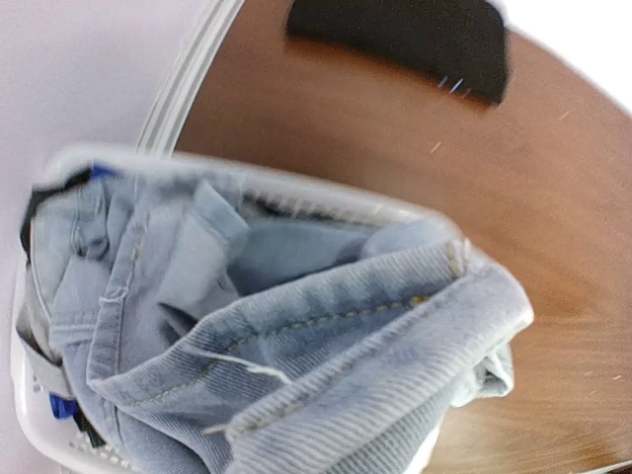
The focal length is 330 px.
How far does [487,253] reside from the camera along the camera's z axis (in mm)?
350

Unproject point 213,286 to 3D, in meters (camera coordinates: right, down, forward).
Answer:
(-0.063, 0.023, 0.183)

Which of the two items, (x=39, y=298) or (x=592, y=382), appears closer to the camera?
(x=39, y=298)

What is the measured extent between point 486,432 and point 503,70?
47.4 centimetres

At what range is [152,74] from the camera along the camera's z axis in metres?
0.30

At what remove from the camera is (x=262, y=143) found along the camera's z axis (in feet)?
1.05

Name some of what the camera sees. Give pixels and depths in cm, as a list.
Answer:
- white basket (287, 193): 21.5 cm
- desk (395, 168): 33.8 cm
- black shirt (405, 34): 32.5 cm

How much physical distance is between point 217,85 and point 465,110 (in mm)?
288

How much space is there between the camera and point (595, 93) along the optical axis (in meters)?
0.40

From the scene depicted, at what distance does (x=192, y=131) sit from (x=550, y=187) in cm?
44.5

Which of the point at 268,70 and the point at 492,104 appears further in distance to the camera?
the point at 492,104

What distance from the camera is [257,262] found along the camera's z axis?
198 millimetres

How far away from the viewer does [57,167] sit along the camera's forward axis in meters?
0.18

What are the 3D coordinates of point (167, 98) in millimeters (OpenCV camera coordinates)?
(-165, -157, 300)

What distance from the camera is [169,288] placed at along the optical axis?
0.571ft

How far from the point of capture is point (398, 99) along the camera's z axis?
343mm

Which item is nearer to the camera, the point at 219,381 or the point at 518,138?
the point at 219,381

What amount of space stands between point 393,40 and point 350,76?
70mm
